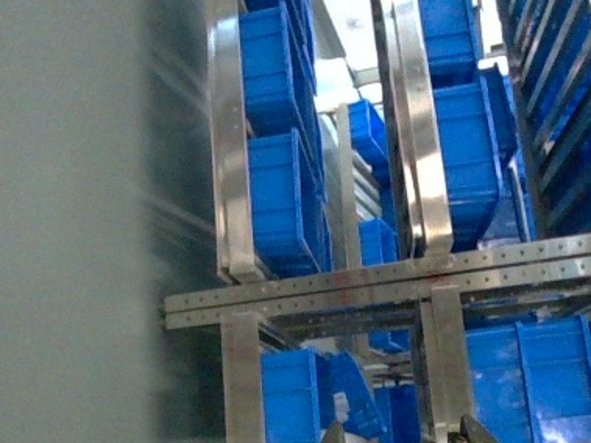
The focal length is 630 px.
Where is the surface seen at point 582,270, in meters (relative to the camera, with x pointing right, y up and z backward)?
(0.746, -0.127, -1.584)

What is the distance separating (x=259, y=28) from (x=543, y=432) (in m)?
1.39

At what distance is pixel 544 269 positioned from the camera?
161.6 centimetres

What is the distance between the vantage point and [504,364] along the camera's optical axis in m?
1.51

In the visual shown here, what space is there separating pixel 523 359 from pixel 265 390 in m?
0.67

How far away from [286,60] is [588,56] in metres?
0.85

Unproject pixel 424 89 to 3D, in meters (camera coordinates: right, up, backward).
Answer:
(0.337, 0.339, -1.646)

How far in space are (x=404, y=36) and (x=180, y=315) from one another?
3.338 feet

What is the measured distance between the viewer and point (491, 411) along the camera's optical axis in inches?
58.24

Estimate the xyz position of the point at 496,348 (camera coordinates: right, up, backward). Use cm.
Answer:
(50.7, -32.0, -152.9)

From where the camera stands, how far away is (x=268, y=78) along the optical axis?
1.88 meters

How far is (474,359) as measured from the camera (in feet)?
5.03

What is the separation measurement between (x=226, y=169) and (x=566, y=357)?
1.03 m

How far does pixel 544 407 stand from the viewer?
1458 mm

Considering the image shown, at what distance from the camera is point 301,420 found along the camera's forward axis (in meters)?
1.60

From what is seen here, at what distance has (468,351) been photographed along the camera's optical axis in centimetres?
154.1

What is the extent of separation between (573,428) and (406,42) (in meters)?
1.07

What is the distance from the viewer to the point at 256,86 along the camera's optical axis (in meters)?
1.88
